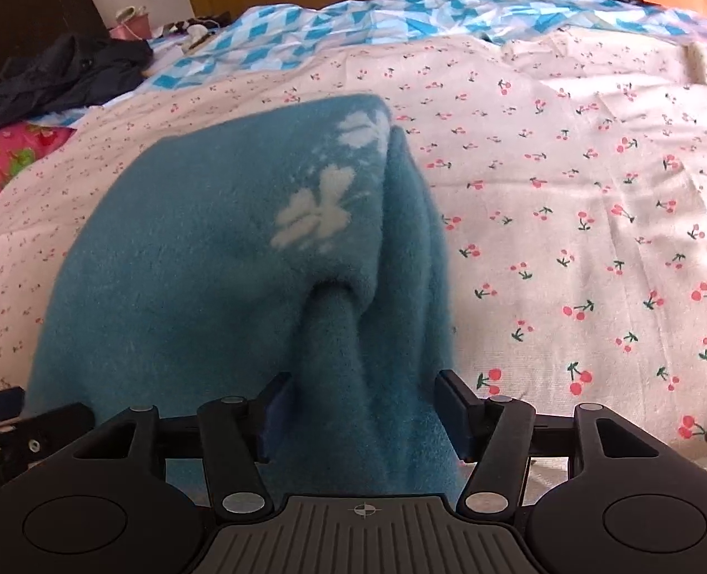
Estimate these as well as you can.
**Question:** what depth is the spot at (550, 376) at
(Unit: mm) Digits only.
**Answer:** 178

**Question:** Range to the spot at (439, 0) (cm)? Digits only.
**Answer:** 85.7

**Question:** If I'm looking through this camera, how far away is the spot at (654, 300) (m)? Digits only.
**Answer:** 0.183

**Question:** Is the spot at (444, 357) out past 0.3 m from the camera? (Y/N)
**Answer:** N

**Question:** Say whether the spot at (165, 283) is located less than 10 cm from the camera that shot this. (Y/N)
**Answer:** N

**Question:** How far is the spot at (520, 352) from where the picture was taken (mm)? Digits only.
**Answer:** 189

